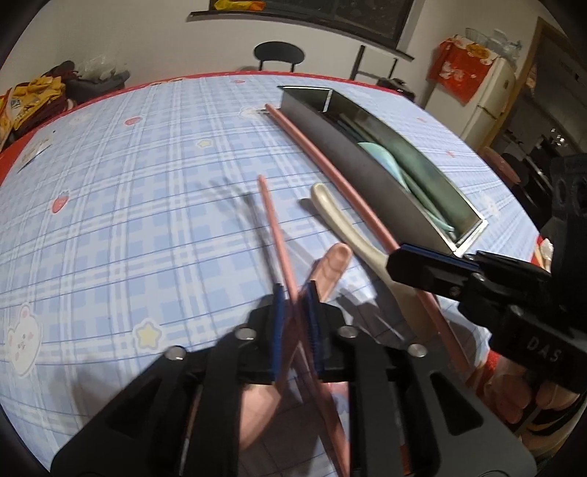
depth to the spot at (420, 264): 0.100 meters
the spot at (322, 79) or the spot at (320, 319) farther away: the spot at (322, 79)
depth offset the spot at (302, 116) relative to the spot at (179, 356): 0.175 meters
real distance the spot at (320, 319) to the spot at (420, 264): 0.057 meters
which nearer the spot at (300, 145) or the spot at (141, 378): the spot at (141, 378)
